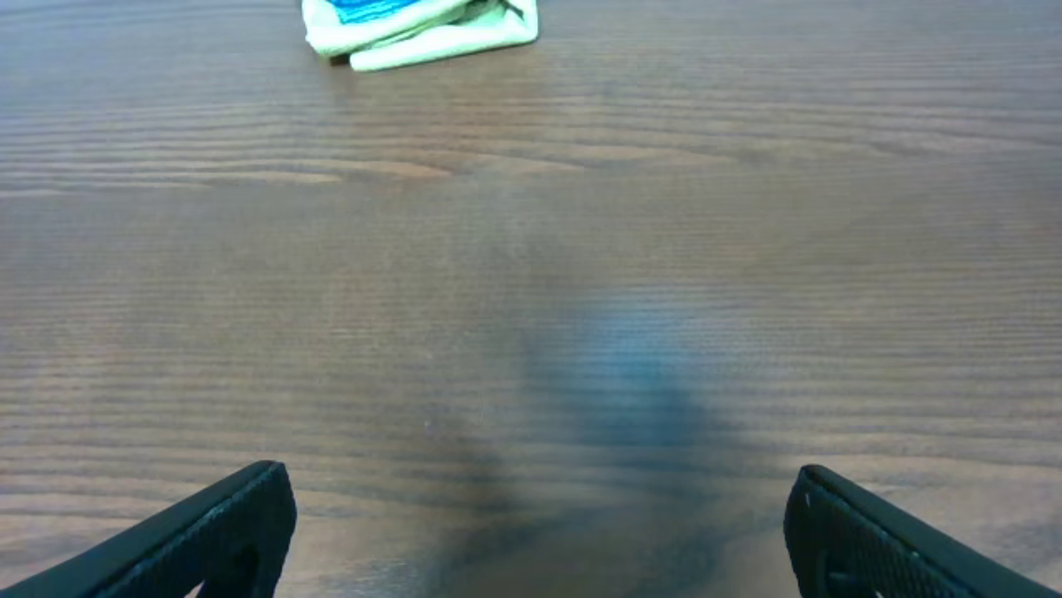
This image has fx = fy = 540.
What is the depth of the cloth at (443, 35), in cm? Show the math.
Real size ≈ 15.1 cm
Opposite edges: (307, 35), (536, 35)
Size in pixels = 536 - 307 = 229 px
Distance from the camera = focal length · real size / size in pixels = 540 · 15.1 / 229 = 35.6 cm
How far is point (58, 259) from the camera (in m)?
0.275
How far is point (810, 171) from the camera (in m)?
0.294
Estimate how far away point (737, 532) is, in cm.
18.8
